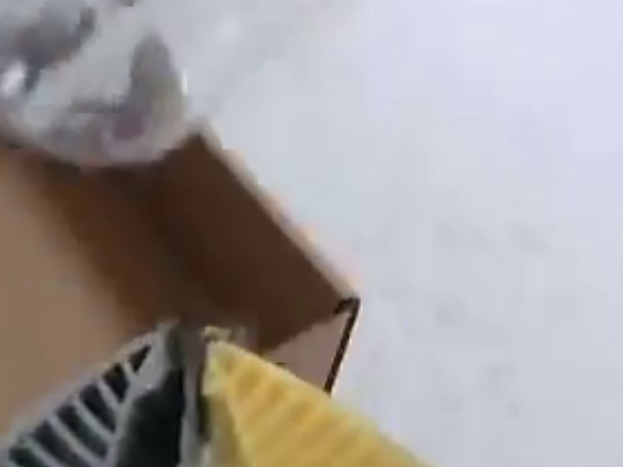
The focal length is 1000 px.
estimated 3D distance, pixel [228, 363] to the box seen at [56, 261]: 20.4 centimeters
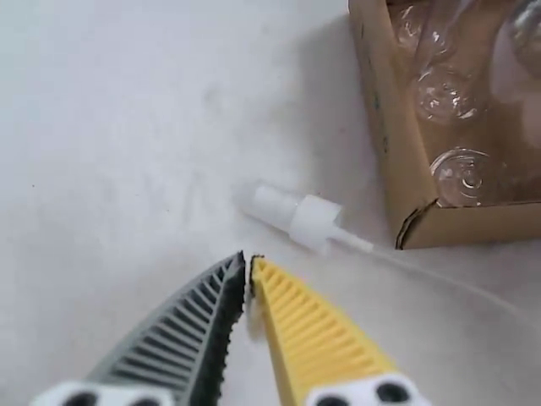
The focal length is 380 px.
estimated 3D distance, pixel [20, 244] to the thin dip tube seen at [305, 220]: 14.6 centimeters
